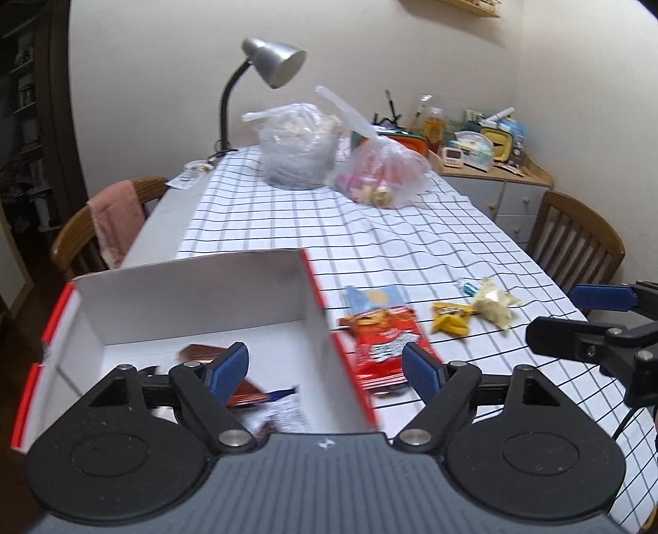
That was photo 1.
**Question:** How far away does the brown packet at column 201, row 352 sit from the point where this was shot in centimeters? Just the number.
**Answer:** 27.1

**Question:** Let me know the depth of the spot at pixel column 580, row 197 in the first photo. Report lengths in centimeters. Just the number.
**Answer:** 84.5

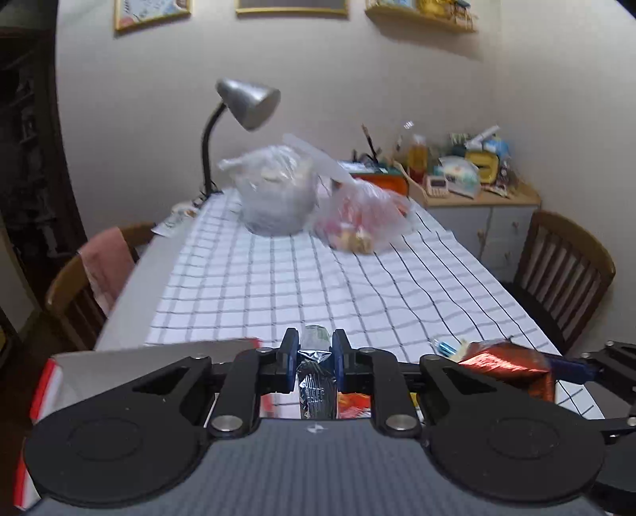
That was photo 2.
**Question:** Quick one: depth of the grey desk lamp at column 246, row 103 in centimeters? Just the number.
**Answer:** 65.8

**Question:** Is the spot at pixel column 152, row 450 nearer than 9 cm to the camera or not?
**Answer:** Yes

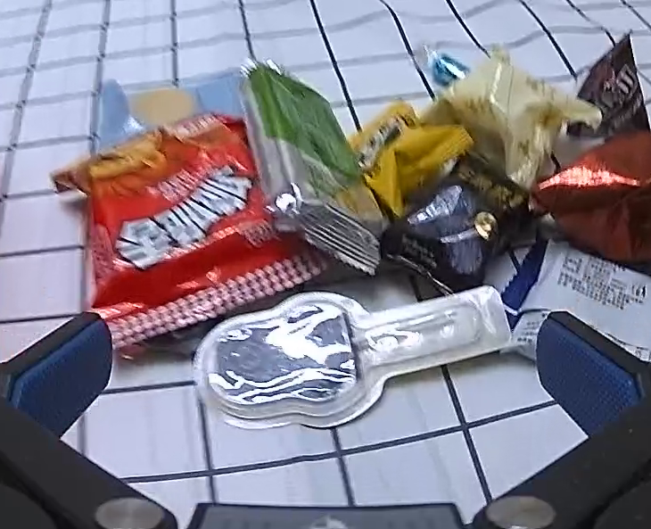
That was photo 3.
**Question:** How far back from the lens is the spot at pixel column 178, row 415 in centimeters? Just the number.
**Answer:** 24.7

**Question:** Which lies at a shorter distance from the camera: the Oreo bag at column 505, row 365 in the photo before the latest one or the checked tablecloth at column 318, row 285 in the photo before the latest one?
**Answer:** Oreo bag

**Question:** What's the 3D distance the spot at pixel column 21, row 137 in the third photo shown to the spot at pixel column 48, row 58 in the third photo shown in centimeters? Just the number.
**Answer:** 7.7

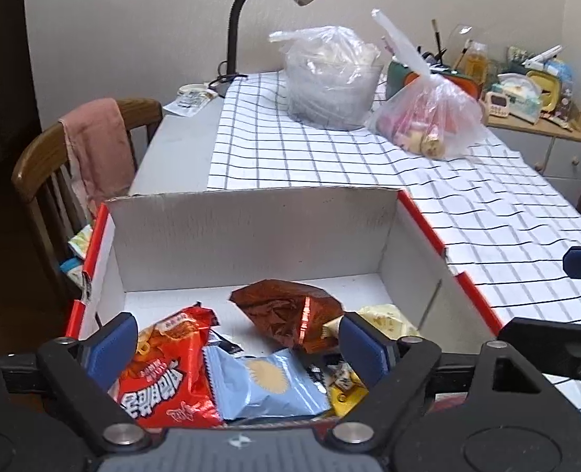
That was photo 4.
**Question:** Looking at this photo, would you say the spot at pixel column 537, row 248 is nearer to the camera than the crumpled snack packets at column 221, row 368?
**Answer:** No

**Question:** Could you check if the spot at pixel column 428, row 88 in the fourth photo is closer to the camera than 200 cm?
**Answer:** Yes

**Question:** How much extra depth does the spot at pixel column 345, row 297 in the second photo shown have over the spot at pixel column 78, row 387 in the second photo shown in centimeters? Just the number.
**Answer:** 25.0

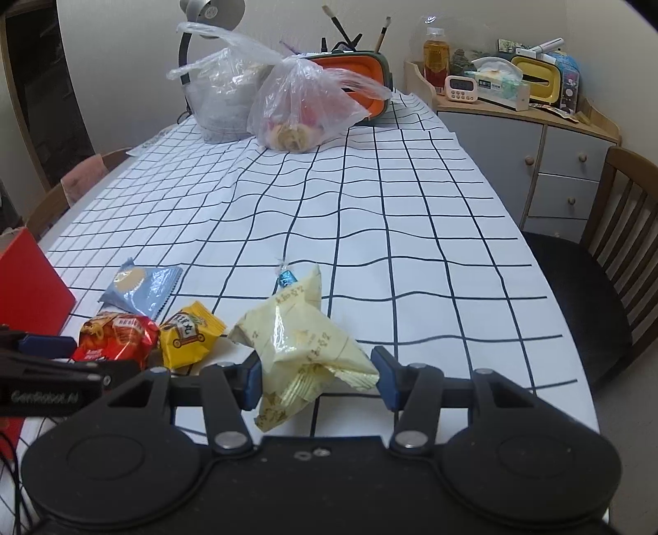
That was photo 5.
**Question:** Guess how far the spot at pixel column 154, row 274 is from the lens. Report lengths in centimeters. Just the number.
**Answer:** 26.4

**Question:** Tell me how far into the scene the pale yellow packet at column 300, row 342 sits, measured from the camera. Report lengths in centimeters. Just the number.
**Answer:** 12.2

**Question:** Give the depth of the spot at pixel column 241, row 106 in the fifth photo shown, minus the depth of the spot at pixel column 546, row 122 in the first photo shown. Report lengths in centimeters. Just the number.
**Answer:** -40.2

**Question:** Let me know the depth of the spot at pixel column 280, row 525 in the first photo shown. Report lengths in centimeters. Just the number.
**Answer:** 3.6

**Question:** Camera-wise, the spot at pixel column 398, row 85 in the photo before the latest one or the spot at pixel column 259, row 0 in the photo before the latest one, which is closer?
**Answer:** spot at pixel column 398, row 85 in the photo before the latest one

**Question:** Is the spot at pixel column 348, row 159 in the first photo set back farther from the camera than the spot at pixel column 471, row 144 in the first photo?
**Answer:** No

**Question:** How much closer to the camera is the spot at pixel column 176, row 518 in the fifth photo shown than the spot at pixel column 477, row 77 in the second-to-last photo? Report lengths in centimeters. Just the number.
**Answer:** 93.1

